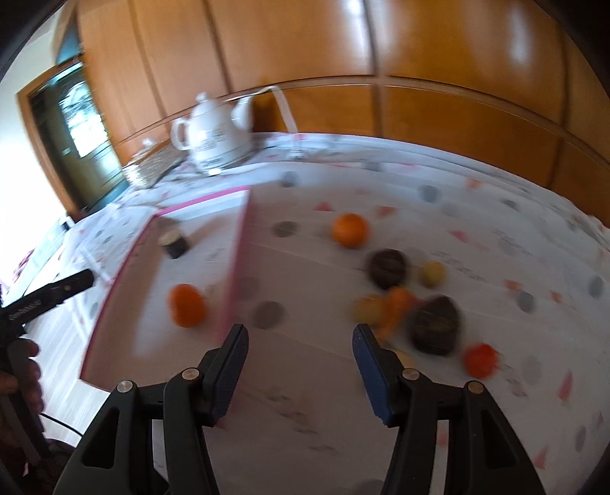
Operator: Which lies at the greater depth: the spot at <174, 356> or the spot at <440, 237>?
Robot: The spot at <440, 237>, by depth.
Operator: What's the spatial distance between the spot at <174, 356> and the spot at <474, 298>?
Robot: Estimated: 29.8 centimeters.
Operator: At what distance from the camera does the spot at <474, 298> appear?
Robot: The spot at <474, 298> sits about 18.5 centimeters away.
Operator: Estimate the true distance between the spot at <378, 178> and the spot at <295, 104>.
Robot: That's roughly 28.6 centimeters.
Operator: How far does the spot at <289, 373> sit from the spot at <387, 126>?
Robot: The distance is about 45.4 centimeters.
